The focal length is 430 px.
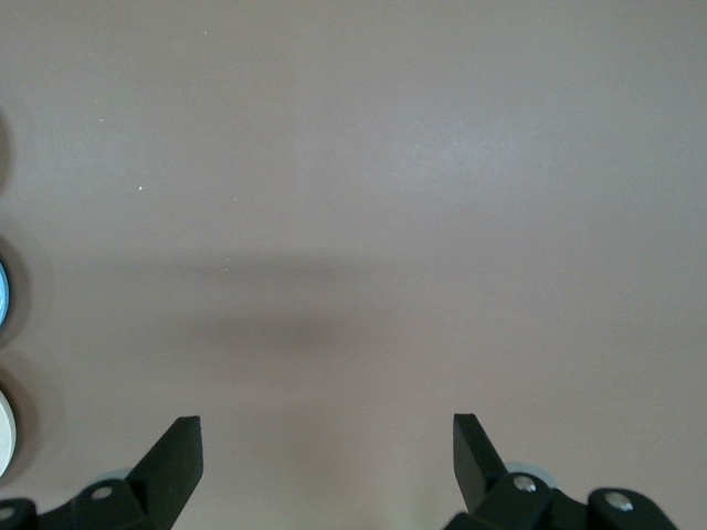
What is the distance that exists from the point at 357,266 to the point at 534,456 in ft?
1.223

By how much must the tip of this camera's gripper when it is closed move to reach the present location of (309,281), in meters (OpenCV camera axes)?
(-0.053, -0.040, 0.424)

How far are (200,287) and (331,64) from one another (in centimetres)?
34.8

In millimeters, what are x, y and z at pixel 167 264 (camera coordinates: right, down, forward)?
(-264, -3, 596)

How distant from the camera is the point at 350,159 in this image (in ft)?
1.840

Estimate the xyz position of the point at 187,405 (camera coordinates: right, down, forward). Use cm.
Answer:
(-24.9, 20.5, 62.5)

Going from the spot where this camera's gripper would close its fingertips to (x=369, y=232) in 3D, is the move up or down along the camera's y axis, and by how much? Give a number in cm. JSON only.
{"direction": "up", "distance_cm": 10.6}

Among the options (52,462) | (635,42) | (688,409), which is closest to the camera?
(635,42)

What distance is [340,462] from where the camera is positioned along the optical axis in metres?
0.625

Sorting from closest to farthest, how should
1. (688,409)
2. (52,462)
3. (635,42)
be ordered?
(635,42) → (688,409) → (52,462)

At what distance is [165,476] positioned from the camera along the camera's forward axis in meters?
0.120

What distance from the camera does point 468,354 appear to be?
1.937 ft

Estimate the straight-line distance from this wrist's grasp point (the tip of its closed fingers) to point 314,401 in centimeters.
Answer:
47.2

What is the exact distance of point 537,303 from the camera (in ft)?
1.886

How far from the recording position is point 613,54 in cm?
52.4

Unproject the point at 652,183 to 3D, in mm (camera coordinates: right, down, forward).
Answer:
(380, -107, 544)

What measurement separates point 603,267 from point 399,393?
324 millimetres

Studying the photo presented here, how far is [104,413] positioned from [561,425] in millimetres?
668

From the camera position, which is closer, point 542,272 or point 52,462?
point 542,272

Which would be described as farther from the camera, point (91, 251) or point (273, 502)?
point (273, 502)

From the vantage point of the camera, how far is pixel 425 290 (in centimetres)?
58.1

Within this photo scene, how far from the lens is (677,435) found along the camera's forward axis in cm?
59.1

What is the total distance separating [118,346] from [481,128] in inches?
23.17

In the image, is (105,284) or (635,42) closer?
(635,42)

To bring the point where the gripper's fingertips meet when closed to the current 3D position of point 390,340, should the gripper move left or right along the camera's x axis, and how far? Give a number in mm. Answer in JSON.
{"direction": "right", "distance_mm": 58}

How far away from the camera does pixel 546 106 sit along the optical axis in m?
0.538

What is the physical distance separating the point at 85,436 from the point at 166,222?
0.356 metres
